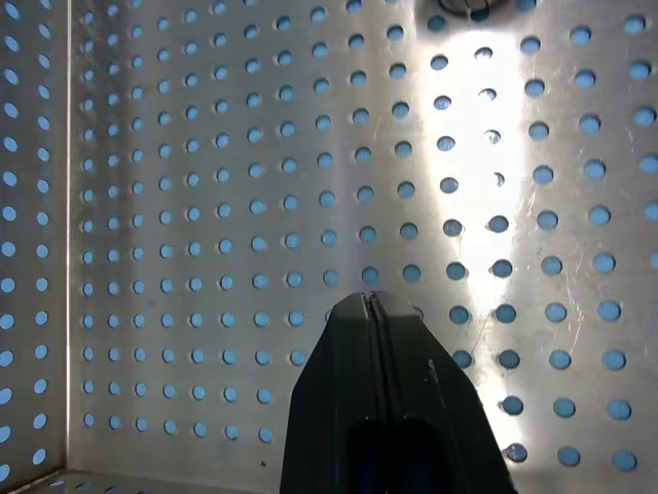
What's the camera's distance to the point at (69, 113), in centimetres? about 23.2 cm
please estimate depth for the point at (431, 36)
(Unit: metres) about 0.173 m
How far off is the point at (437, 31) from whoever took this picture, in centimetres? about 17.2 cm
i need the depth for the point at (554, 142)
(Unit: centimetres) about 16.4 cm
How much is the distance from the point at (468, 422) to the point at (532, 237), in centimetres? about 12.4 cm
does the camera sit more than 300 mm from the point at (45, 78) no
